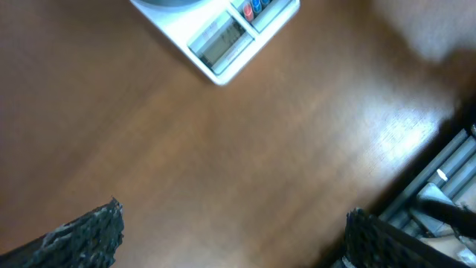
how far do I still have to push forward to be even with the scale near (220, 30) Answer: Around 9.8 inches
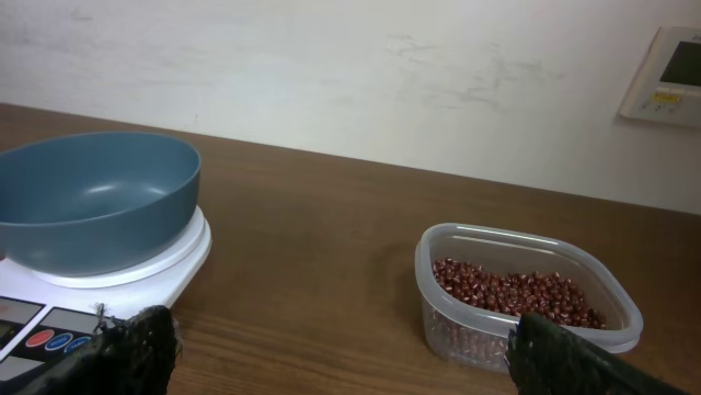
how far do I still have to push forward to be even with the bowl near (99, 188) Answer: Around 10.0 inches
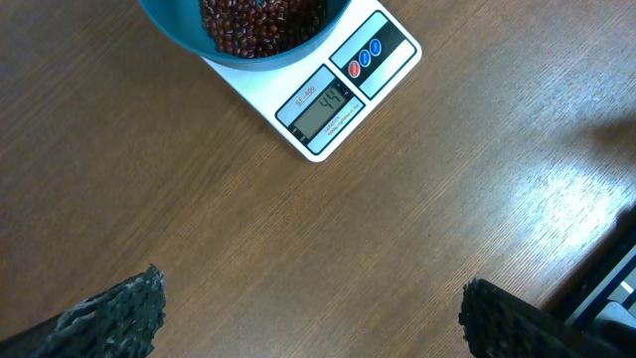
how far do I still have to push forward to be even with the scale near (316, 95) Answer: Around 9.2 inches
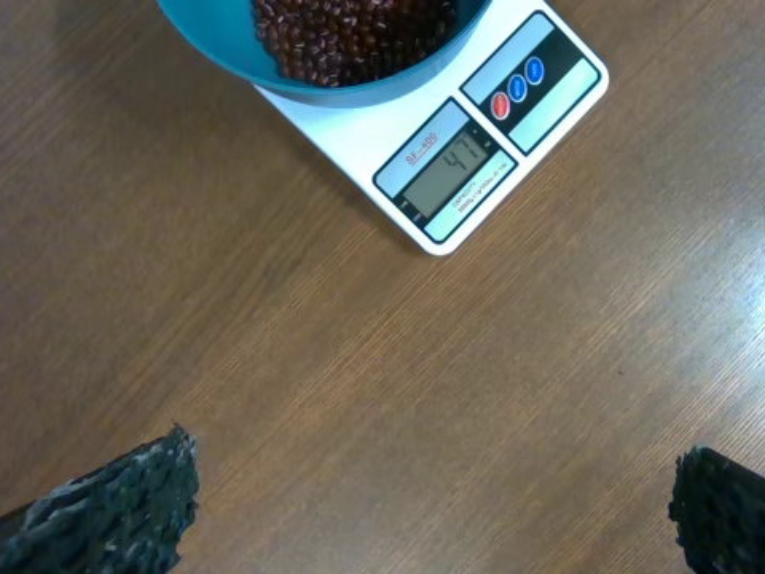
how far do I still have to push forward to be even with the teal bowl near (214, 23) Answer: Around 8.4 inches
